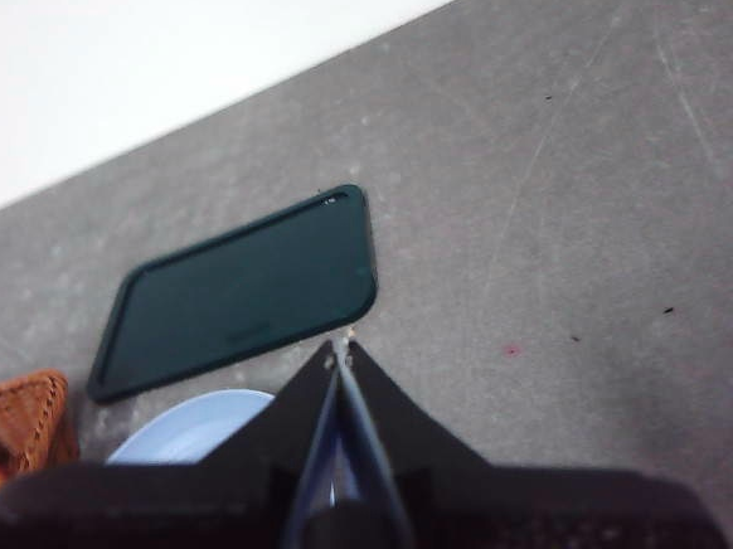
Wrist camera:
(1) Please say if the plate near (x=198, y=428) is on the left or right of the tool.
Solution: Hmm, left.
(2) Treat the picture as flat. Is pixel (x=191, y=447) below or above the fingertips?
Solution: Pixel (x=191, y=447) appears below the fingertips in the picture.
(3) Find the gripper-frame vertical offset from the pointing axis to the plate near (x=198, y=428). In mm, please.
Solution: Move the gripper 195 mm down.
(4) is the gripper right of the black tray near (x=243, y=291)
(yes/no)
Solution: yes
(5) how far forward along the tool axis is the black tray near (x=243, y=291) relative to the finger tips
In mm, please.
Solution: 326 mm along the approach axis.
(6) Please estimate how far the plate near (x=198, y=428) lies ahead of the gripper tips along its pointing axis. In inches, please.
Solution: The plate near (x=198, y=428) is 8.4 in ahead.
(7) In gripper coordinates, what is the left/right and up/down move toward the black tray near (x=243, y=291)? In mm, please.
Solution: Move 82 mm left and 142 mm down.
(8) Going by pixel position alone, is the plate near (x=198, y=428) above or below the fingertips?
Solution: The plate near (x=198, y=428) appears below the fingertips in the picture.
